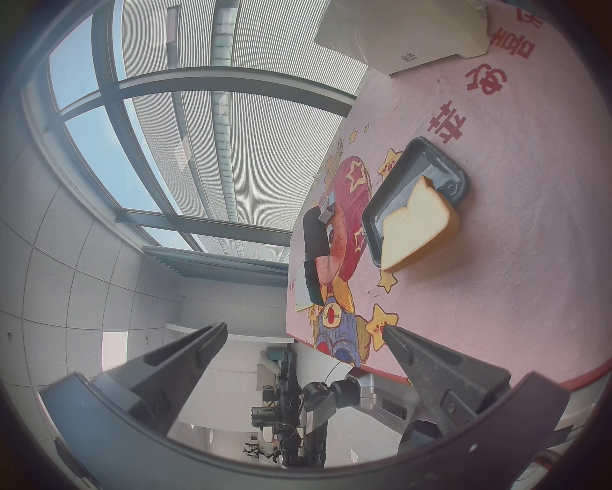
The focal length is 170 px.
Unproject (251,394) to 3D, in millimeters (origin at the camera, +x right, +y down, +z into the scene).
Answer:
(-1221, 3335, 2801)

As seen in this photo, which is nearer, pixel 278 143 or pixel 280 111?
pixel 280 111

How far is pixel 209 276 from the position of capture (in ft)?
9.771

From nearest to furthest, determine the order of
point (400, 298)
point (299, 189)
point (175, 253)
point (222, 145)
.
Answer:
point (400, 298) → point (222, 145) → point (299, 189) → point (175, 253)

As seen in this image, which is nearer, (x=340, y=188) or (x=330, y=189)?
(x=340, y=188)

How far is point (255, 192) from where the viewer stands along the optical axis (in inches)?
48.88

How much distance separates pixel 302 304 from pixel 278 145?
85.5cm

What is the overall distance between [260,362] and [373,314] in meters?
3.850

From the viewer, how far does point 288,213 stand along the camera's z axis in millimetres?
1523

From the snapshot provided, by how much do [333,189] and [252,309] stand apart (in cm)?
359.3

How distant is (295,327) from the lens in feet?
2.150

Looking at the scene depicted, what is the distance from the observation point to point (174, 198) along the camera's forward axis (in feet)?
4.162

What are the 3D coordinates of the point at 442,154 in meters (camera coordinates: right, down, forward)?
(0.144, -0.095, 0.129)

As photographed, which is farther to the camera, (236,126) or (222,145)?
(222,145)

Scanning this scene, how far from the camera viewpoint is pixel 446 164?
0.416 feet

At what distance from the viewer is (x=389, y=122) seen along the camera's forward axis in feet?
0.746

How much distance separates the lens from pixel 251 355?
10.191 ft

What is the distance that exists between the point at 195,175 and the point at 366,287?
1342 mm

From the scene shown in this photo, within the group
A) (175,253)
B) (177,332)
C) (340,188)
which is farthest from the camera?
(177,332)

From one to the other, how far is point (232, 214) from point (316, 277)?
4.694ft

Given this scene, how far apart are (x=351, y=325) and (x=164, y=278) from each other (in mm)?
3573

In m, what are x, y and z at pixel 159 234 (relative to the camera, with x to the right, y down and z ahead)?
(-2.092, -0.151, 1.883)

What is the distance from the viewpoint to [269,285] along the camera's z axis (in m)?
3.719
